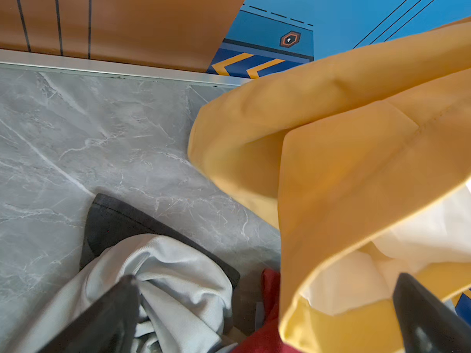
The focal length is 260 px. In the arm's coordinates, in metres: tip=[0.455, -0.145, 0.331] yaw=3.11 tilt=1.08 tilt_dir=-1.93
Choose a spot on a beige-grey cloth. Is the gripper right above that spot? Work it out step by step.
Beige-grey cloth: pixel (183, 282)
Where the gripper would land: (134, 299)
Gap right in the image ≈ 0.035 m
Gap up in the image ≈ 0.014 m
Image right, in the arm's axes = (cos(yaw), sin(yaw)) = (cos(3.11), sin(3.11)) = (-1.000, 0.032)
Image up, in the arm's axes = (-sin(yaw), cos(yaw)) = (-0.032, -1.000)
Move = gap right × image right + gap up × image up = 0.035 × (-1.000, 0.032) + 0.014 × (-0.032, -1.000) = (-0.035, -0.013) m
Target = tip + move = (0.455, -0.145) + (-0.035, -0.013) = (0.420, -0.158) m
Distance to move = √((-0.035)² + (-0.013)²) = 0.037 m
Lined up (within 0.02 m)? 0.037 ≥ 0.02, so no
